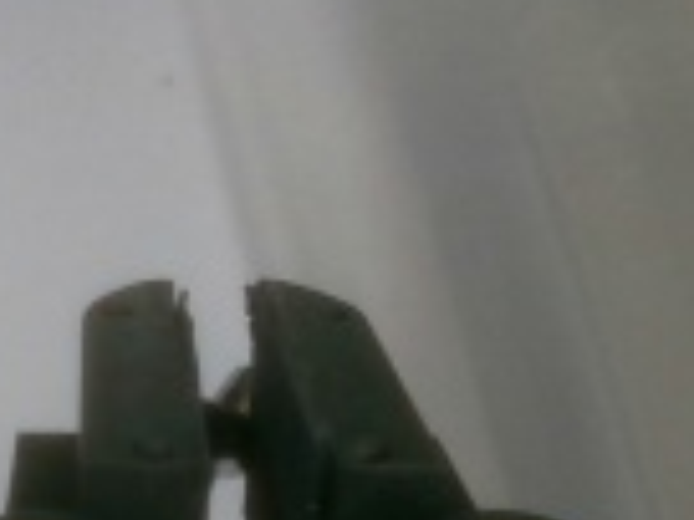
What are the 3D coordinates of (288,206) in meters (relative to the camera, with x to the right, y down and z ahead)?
(-0.011, -0.010, 0.208)

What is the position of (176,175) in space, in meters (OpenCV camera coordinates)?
(-0.032, -0.016, 0.203)

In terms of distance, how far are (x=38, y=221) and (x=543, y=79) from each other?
0.341 feet

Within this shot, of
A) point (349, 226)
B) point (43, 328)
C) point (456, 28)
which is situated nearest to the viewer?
point (43, 328)

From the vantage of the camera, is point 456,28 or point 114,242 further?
point 456,28

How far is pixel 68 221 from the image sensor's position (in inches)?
7.65

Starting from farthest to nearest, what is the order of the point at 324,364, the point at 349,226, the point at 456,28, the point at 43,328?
the point at 456,28
the point at 349,226
the point at 43,328
the point at 324,364

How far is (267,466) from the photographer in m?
0.09

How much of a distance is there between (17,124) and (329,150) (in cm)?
5.9

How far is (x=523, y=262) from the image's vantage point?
21.8 cm

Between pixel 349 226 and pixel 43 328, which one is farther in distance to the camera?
pixel 349 226

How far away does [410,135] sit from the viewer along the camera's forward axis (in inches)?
8.68

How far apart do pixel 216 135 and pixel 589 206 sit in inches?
2.74

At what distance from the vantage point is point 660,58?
18.7 cm

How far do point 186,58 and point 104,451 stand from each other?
0.15 metres

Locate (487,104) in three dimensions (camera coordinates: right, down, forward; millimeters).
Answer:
(26, -30, 228)

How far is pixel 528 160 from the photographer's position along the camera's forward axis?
224 mm

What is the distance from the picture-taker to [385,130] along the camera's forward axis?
0.22 metres

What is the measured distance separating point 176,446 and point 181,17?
5.98 inches

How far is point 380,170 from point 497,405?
4.8 cm

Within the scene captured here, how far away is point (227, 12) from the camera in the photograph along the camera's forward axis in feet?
0.72

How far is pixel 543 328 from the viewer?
0.702ft
